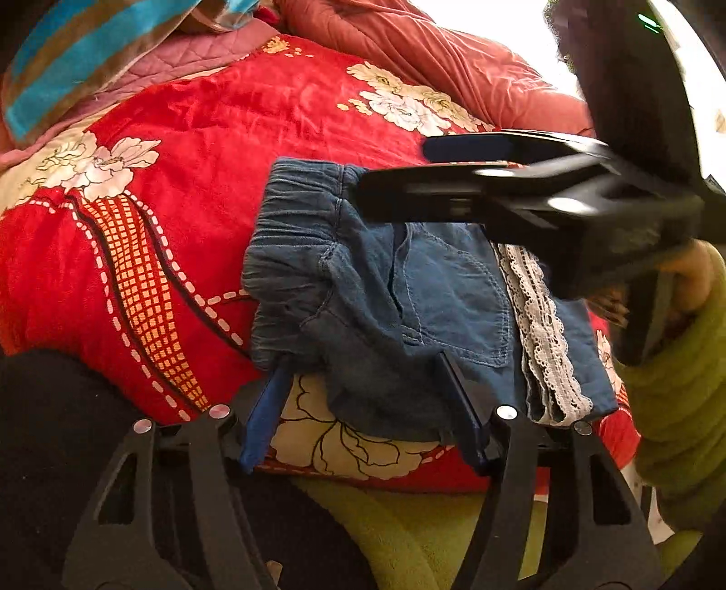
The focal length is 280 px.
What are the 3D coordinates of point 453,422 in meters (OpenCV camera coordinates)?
(0.030, 0.044, 0.081)

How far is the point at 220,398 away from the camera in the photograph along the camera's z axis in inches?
4.19

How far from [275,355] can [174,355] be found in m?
0.05

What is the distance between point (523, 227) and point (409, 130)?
359 millimetres

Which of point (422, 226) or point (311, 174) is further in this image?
point (422, 226)

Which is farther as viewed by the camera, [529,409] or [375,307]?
[529,409]

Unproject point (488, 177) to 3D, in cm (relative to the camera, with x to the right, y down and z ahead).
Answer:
(3.3, -3.0, 6.4)

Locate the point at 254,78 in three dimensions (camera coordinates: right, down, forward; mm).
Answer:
(-154, -301, 292)

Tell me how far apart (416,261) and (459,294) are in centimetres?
4.2

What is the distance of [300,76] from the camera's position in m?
0.34

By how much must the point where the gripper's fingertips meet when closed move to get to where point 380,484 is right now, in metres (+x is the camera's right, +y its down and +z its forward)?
(0.011, 0.077, 0.002)

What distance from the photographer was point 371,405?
0.12 meters

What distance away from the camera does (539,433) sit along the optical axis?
6.3cm

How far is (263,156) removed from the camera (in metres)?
0.20

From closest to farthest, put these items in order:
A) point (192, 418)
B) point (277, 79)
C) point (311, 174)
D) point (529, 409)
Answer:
point (192, 418), point (311, 174), point (529, 409), point (277, 79)

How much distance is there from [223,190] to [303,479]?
18.7 centimetres

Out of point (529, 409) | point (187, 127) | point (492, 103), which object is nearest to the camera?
point (529, 409)

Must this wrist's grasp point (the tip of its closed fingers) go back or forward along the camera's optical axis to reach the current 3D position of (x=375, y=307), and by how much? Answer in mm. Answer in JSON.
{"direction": "back", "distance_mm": 27}

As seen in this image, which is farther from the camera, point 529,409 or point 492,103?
point 492,103

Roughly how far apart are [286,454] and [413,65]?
0.76 m

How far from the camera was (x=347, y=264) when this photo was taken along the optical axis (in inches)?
4.14

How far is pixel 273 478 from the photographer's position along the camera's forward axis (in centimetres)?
11.7

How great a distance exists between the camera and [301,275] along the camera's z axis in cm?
10.3

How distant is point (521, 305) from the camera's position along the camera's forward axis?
7.83 inches

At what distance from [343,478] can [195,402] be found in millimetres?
86

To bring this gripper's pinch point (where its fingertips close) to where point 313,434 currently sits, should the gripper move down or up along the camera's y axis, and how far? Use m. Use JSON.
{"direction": "down", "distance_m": 0.033}

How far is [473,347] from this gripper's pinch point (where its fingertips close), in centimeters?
6.8
